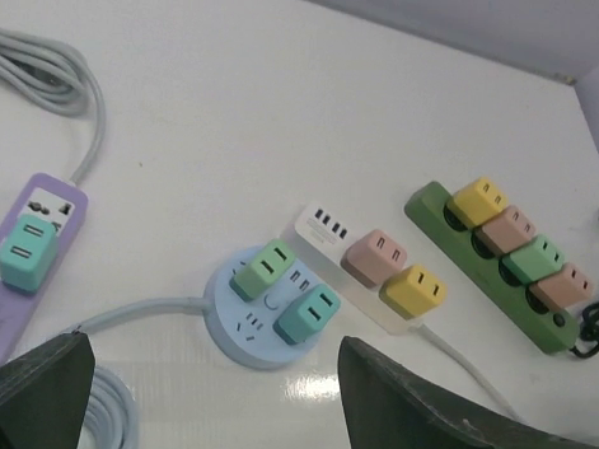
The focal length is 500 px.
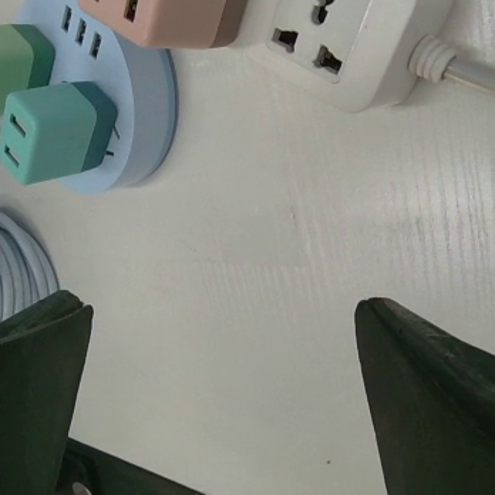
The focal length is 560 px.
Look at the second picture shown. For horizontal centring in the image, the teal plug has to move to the right.
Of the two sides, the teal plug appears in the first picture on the left.
